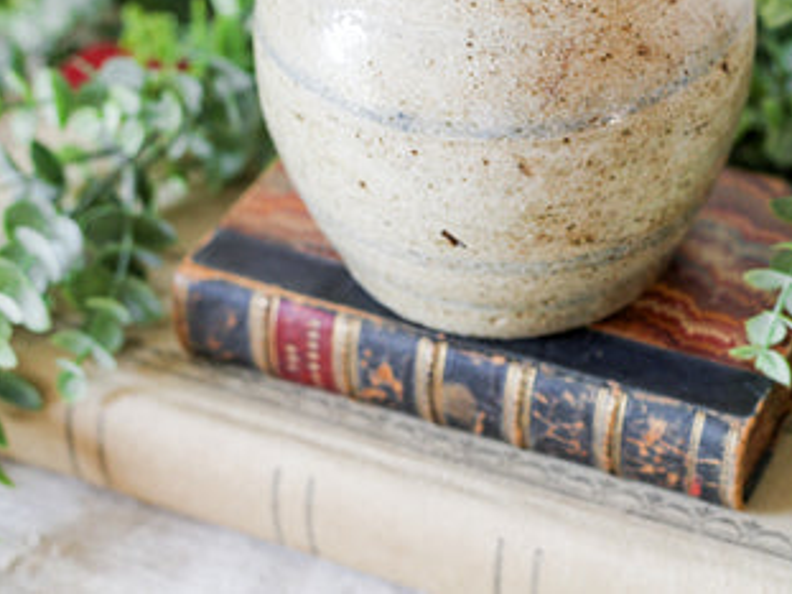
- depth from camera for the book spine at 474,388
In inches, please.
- 23.8 inches.
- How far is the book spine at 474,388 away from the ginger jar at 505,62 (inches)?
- 4.5 inches.
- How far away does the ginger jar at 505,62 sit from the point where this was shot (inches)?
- 21.2 inches.
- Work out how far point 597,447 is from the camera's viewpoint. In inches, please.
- 23.6 inches.
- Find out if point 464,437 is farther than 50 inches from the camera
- No.
